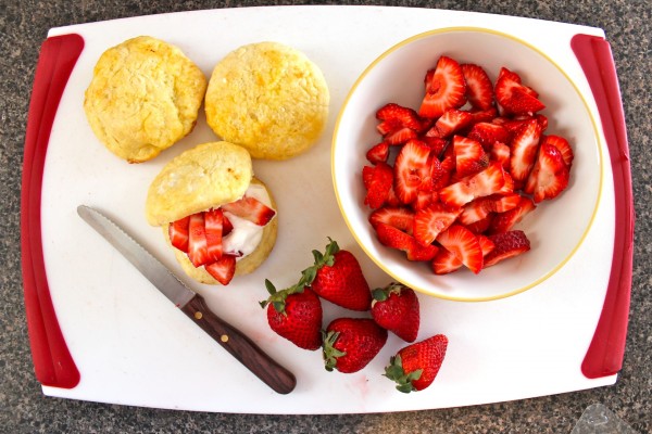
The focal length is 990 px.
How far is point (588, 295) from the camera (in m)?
0.759
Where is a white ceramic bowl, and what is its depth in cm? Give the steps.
Location: (408, 90)
Opposite edges: (373, 62), (568, 257)
Apparent size = √((568 - 373)² + (257 - 62)²) = 276 px
Actual size ≈ 19.3 cm
Distance = focal length × actual size / apparent size = 990 × 19.3 / 276 = 69.2 cm
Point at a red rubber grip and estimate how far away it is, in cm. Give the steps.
Location: (30, 214)
Opposite edges: (44, 383), (50, 38)
Apparent size = √((50 - 44)² + (383 - 38)²) = 345 px
Actual size ≈ 26.9 cm
Distance = focal length × actual size / apparent size = 990 × 26.9 / 345 = 77.2 cm
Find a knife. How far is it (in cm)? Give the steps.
Location: (190, 303)
Opposite edges: (79, 205), (290, 390)
Apparent size = √((290 - 79)² + (390 - 205)²) = 281 px
Actual size ≈ 21.1 cm
Distance = focal length × actual size / apparent size = 990 × 21.1 / 281 = 74.3 cm
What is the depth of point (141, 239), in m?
0.755
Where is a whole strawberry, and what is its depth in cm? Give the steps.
Location: (338, 279)
Opposite edges: (313, 254), (368, 307)
Apparent size = √((368 - 313)² + (307 - 254)²) = 76 px
Actual size ≈ 5.6 cm
Distance = focal length × actual size / apparent size = 990 × 5.6 / 76 = 72.9 cm
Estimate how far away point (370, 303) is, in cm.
73.7
